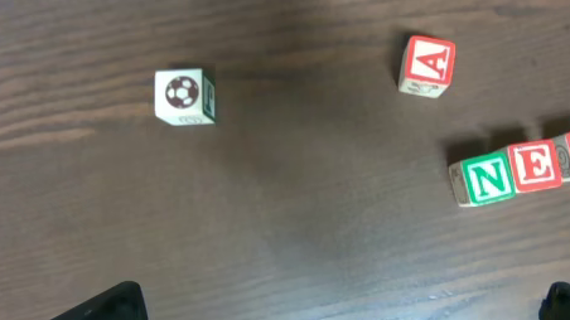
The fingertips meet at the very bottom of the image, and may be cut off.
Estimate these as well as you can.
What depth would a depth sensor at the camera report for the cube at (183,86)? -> The camera's distance to the cube at (183,86) comes out to 25.8 cm.
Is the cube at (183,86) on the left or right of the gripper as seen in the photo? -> To bring the tool in line with the cube at (183,86), nudge it left.
